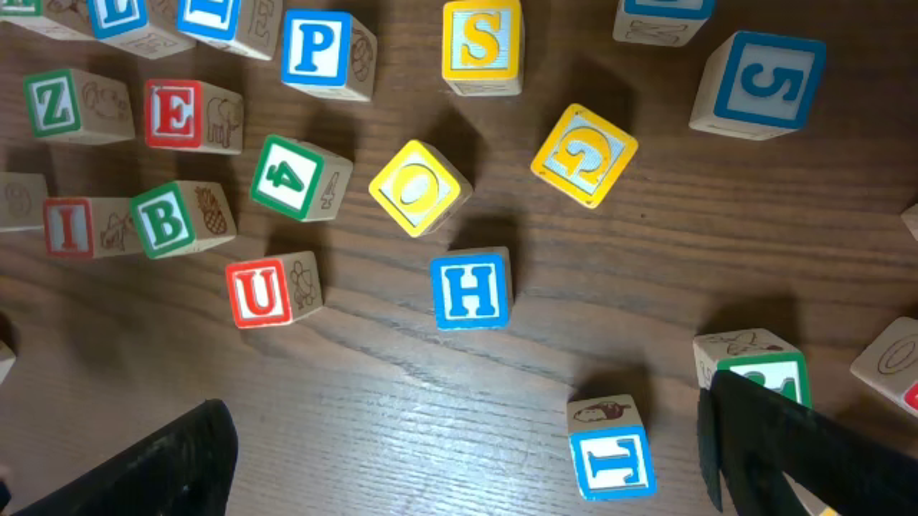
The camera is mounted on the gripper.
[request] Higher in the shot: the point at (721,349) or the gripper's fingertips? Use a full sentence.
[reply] In the shot, the point at (721,349) appears higher than the gripper's fingertips.
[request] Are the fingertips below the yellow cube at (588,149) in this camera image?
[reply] Yes.
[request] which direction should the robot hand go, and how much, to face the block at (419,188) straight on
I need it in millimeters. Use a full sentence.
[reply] To point right at the block at (419,188), I need to shift 15 mm to the left and 17 mm up.
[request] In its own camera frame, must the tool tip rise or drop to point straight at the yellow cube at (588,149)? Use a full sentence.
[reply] Going by the hand-eye camera, the hand must shift toward the yellow cube at (588,149) up.
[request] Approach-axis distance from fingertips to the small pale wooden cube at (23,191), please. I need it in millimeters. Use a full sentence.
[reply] The forward offset of the small pale wooden cube at (23,191) from the gripper's fingertips along the tool axis is 171 mm.
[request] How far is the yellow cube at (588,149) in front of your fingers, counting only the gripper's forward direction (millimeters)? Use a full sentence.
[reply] The forward distance from the fingertips along the approach axis to the yellow cube at (588,149) is 105 mm.
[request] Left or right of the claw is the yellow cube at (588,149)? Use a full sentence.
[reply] Compared with the jaws, the yellow cube at (588,149) is off to the right.
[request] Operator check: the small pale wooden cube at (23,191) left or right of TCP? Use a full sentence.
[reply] Compared with the jaws, the small pale wooden cube at (23,191) is off to the left.
